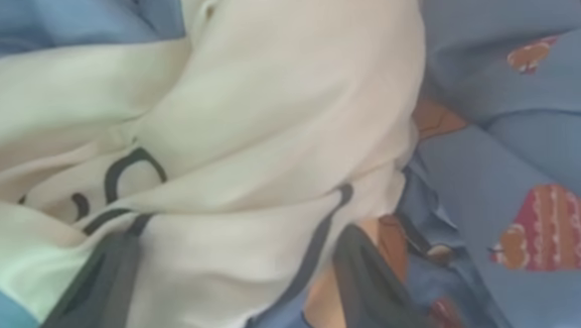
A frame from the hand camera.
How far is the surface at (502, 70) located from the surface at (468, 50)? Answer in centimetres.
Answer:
My estimate is 1.2 centimetres.
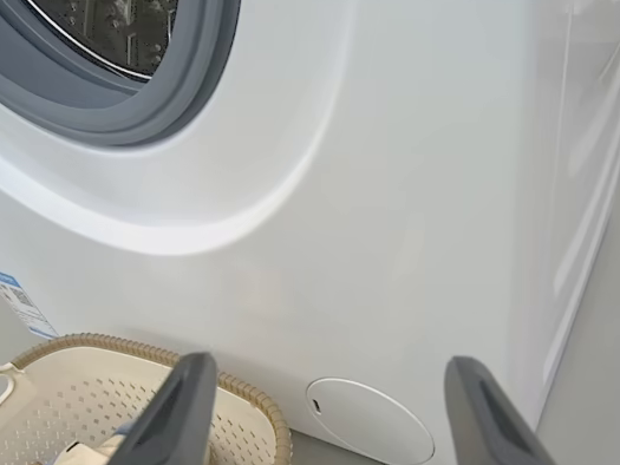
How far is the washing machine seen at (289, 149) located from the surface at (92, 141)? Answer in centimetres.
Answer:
My estimate is 16.9 centimetres.
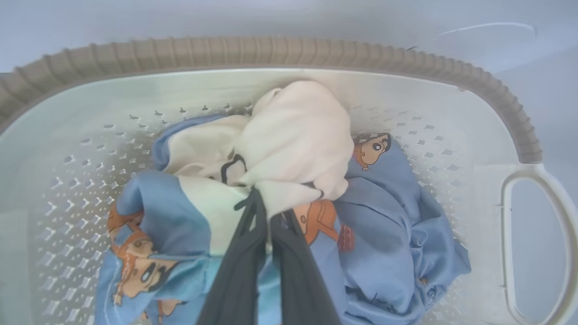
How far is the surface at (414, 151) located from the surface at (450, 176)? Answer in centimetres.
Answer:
My estimate is 2.8 centimetres.
